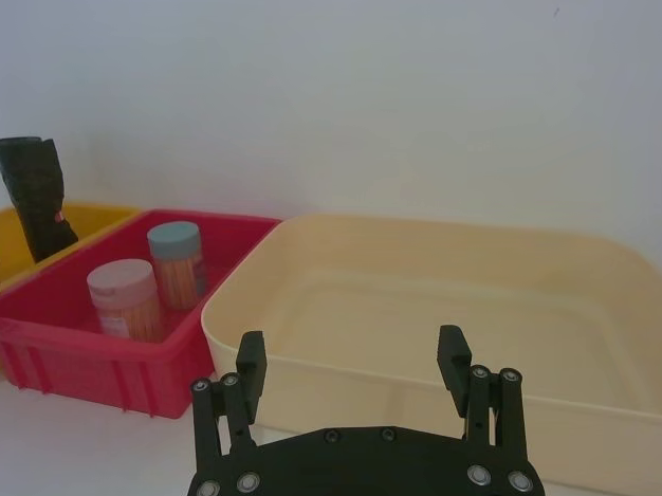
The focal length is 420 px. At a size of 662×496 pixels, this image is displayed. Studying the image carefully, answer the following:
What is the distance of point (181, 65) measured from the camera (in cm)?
45.1

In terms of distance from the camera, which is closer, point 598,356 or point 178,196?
point 598,356

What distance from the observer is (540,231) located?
1.401 feet

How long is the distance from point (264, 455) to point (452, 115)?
0.381m

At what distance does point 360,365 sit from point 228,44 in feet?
1.136

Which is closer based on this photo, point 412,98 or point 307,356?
point 307,356

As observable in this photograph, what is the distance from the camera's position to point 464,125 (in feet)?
1.352

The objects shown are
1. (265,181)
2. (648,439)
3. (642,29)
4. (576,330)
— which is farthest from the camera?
(265,181)

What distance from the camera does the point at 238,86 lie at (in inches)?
17.56

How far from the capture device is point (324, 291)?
473mm

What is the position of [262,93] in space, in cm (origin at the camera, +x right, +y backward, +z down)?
(-7.3, -44.3, -16.4)

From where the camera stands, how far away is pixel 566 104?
385 millimetres

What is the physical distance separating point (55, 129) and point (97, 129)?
62mm

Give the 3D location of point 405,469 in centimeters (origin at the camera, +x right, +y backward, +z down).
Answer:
(1.8, -10.2, 5.5)

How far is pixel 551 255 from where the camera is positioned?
43.2 centimetres

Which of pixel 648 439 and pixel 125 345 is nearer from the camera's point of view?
pixel 648 439

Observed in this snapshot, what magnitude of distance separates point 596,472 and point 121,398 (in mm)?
321

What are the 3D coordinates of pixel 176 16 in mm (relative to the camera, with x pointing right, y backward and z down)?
(-161, -432, -241)

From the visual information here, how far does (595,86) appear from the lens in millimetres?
374

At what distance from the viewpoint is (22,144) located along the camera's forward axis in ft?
1.361

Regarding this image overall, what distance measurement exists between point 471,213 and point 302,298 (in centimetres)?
20.4

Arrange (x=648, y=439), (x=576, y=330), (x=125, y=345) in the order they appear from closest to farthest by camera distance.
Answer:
(x=648, y=439) → (x=125, y=345) → (x=576, y=330)

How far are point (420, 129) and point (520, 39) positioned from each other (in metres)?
0.117
